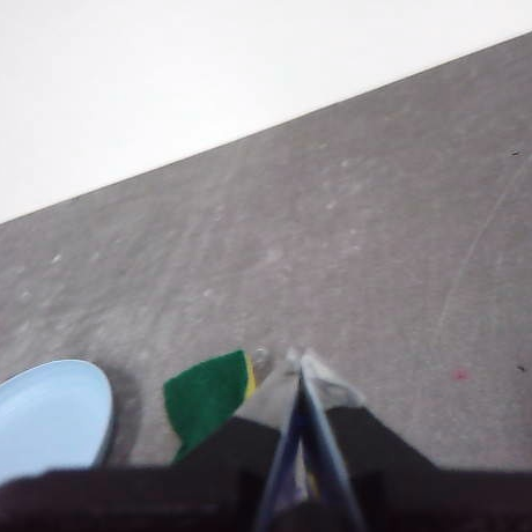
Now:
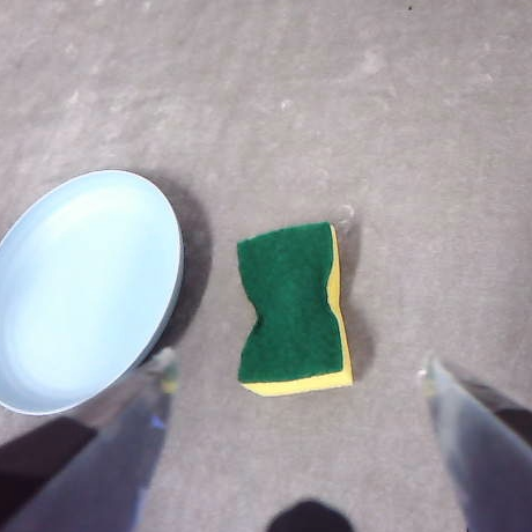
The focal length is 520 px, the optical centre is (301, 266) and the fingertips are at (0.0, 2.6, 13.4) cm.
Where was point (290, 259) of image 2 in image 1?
[210, 382]
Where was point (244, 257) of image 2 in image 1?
[170, 393]
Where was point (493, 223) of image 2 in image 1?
[375, 334]
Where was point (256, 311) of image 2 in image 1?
[181, 440]
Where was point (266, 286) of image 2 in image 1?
[189, 410]
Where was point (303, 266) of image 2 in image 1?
[221, 386]
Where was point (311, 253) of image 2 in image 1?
[228, 375]
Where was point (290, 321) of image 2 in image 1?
[211, 430]
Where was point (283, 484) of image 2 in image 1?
out of view
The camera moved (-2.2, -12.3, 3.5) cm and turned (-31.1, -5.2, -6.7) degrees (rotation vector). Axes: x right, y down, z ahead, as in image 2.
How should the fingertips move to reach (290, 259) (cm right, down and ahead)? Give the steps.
In image 1: (210, 382)
Lens distortion: small
Without the rotation = (210, 382) rotated by (31.1, 5.2, 6.7) degrees = (261, 83)
Shift in y = 83 − 259 = -176 px
Pixels from centre = 83 − 266 = -183 px
Depth = (focal length × move down − pixels from centre × move ahead) ÷ shift = (520 × (-12.3) − (-183) × 3.5) ÷ (-176) = (-6396 − (-640.5)) ÷ (-176) = -5755.5 ÷ (-176) = 32.7 cm
Right of the camera = (x − centre x) × depth ÷ focal length = (290 − 301) × 32.7 ÷ 520 = -0.7 cm
Down from the camera = (y − centre y) × depth ÷ focal length = (259 − 266) × 32.7 ÷ 520 = -0.4 cm
From the fingertips = (right, down, depth) − fingertips = (-0.7, -0.4, 32.7) − (0.0, 2.6, 13.4) = (-0.7, -3.0, 19.3) cm
Between the fingers? no
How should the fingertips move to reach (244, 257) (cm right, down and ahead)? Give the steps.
In image 1: (170, 393)
Lens distortion: small
Without the rotation = (170, 393) rotated by (31.1, 5.2, 6.7) degrees = (221, 90)
Shift in y = 90 − 257 = -167 px
Pixels from centre = 90 − 266 = -176 px
Depth = (focal length × move down − pixels from centre × move ahead) ÷ shift = (520 × (-12.3) − (-176) × 3.5) ÷ (-167) = (-6396 − (-616)) ÷ (-167) = -5780 ÷ (-167) = 34.6 cm
Right of the camera = (x − centre x) × depth ÷ focal length = (244 − 301) × 34.6 ÷ 520 = -3.8 cm
Down from the camera = (y − centre y) × depth ÷ focal length = (257 − 266) × 34.6 ÷ 520 = -0.6 cm
From the fingertips = (right, down, depth) − fingertips = (-3.8, -0.6, 34.6) − (0.0, 2.6, 13.4) = (-3.8, -3.2, 21.2) cm
Between the fingers? no
